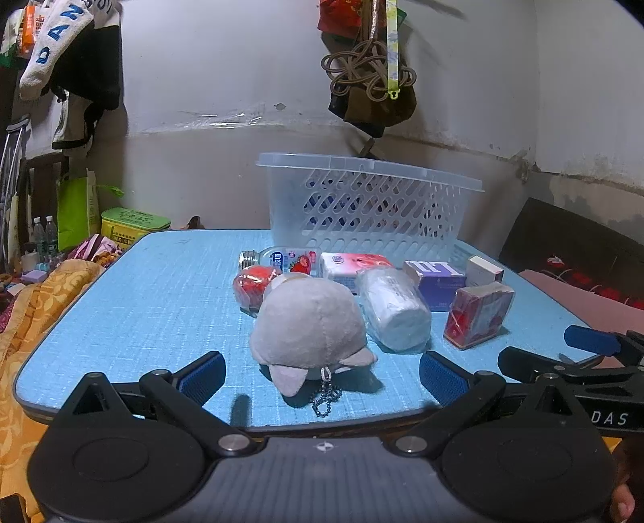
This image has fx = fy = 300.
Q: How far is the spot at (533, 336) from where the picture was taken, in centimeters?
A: Roughly 24.0 centimeters
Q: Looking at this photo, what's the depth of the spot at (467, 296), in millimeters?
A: Roughly 203 millimeters
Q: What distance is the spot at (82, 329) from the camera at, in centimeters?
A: Roughly 19.2 centimeters
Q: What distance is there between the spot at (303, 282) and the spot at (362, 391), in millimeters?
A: Roughly 76 millimeters
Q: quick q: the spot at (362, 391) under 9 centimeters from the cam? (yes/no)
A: No
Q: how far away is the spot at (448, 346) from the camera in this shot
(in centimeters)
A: Roughly 22.2 centimeters
